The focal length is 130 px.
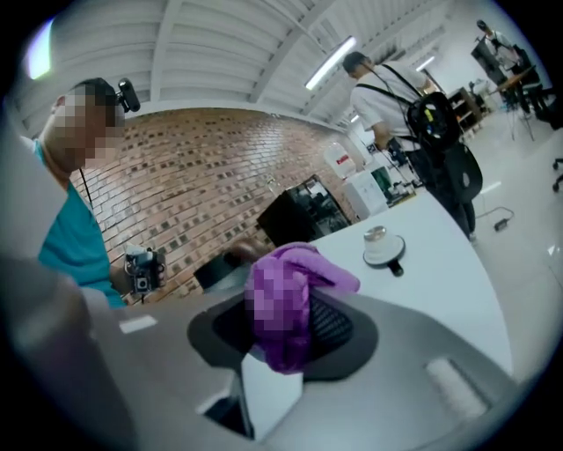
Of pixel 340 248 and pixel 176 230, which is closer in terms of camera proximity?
pixel 340 248

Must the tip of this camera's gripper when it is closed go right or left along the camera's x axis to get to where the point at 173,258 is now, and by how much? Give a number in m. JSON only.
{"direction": "left", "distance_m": 0.585}

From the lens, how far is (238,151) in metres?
1.126

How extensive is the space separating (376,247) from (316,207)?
528mm

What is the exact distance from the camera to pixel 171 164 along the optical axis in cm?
72.9

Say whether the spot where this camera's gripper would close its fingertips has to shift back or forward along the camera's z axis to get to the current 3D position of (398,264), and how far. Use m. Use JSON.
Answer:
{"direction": "forward", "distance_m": 0.079}

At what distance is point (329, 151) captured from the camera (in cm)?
139.4

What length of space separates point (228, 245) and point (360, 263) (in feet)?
2.413

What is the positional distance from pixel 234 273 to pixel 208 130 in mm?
1406

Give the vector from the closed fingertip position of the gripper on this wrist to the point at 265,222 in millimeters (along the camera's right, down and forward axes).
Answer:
(-117, -41, 791)

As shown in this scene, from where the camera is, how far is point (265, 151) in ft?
4.399

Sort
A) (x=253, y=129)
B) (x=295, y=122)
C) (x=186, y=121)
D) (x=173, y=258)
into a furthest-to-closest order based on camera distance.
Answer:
1. (x=295, y=122)
2. (x=253, y=129)
3. (x=186, y=121)
4. (x=173, y=258)

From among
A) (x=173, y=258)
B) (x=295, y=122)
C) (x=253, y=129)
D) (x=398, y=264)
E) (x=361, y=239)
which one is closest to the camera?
(x=398, y=264)

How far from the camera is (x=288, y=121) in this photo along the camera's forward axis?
81.24 inches

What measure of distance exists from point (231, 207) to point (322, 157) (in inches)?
76.48

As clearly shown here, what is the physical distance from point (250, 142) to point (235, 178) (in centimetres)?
55.8

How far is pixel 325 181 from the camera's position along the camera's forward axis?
72.71 inches

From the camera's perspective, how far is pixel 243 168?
3.546 feet

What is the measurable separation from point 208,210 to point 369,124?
1053 millimetres

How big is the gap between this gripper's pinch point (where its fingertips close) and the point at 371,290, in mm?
190

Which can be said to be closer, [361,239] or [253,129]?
[361,239]

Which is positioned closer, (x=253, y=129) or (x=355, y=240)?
(x=355, y=240)

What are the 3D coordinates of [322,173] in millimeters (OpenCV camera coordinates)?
(590, -719, 1894)

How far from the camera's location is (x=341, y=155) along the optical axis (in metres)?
1.336

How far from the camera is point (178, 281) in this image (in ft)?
1.815

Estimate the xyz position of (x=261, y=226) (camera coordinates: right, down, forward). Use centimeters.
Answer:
(-15.7, 4.4, 95.2)

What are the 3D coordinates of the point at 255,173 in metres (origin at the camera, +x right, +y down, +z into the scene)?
(-0.248, -0.418, 1.136)
